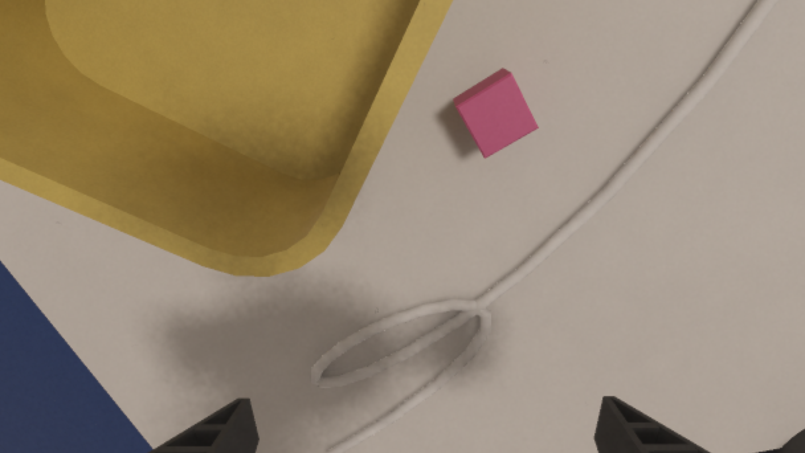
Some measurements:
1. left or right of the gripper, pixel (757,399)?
Right, I think.
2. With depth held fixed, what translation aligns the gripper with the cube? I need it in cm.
3 cm right and 7 cm up, roughly.
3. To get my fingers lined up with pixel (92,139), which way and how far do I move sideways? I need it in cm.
About 11 cm left, I think.
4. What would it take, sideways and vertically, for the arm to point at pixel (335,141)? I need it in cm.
Translate 4 cm left and 6 cm up.
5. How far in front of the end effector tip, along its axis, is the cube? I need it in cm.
About 7 cm, forward only.
